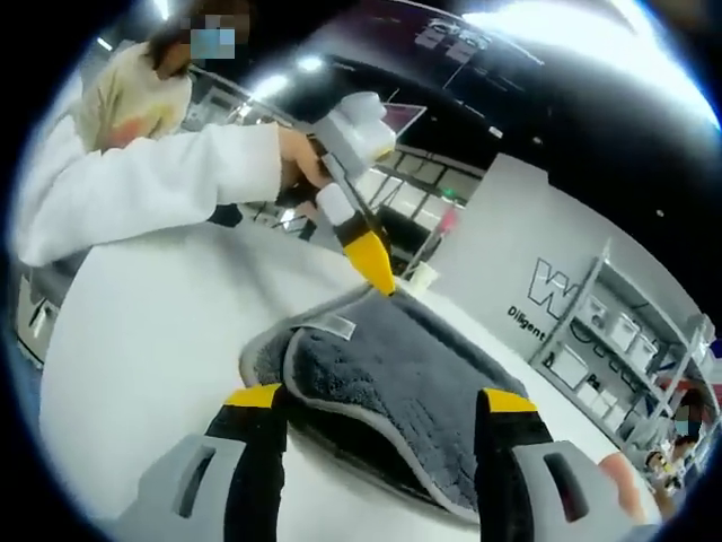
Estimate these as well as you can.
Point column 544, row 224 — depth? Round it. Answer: 221 cm
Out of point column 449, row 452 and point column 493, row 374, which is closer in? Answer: point column 449, row 452
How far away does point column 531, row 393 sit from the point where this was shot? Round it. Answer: 45 cm
